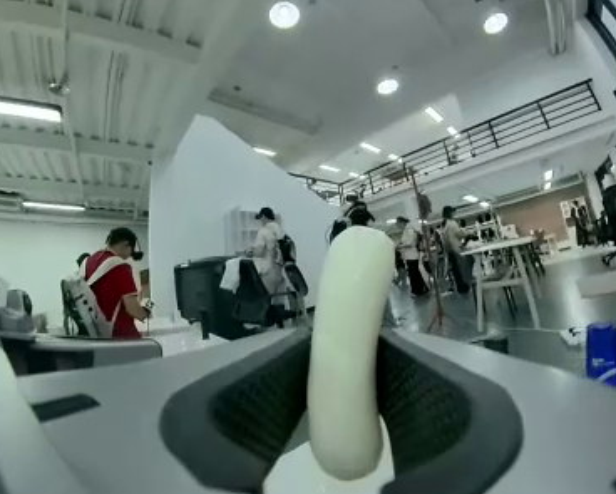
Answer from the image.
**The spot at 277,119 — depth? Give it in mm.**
6946 millimetres.

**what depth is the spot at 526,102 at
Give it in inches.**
152.2 inches.

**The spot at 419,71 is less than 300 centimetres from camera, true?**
No.

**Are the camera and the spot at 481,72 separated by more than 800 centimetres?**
No.

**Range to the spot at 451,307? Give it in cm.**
310.5 centimetres.

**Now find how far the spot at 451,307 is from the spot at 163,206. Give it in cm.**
384.1 centimetres.

